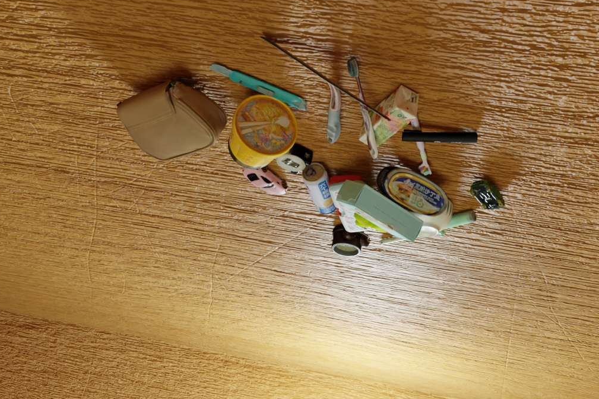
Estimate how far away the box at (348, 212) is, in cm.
119.8
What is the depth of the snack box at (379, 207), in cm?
109.8
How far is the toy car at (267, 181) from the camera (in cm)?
121.9
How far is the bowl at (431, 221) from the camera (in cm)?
118.4
